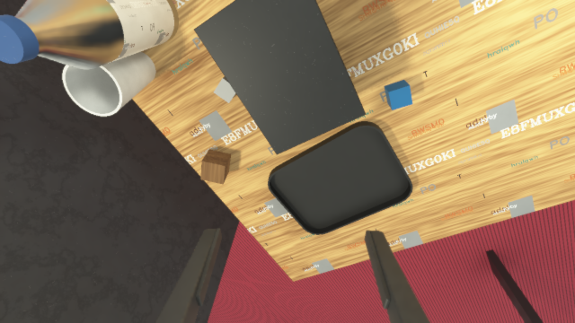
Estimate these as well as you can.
**How distant is the box at (282, 68) from the gripper fingertips in cm? Answer in a sentence.**
The box at (282, 68) sits 21.2 cm from the gripper's fingertips.

**In the left-right direction, how far is the tray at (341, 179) from the fingers in cm? Answer in a sentence.**
The lateral move that lines the hand up with the tray is 8.6 cm to the right.

**How much does the wrist need to advance for the fingertips to be even with the cup in cm? Answer in a sentence.**
Along the gripper's pointing direction, the cup lies ahead of the fingertips by 25.8 cm.

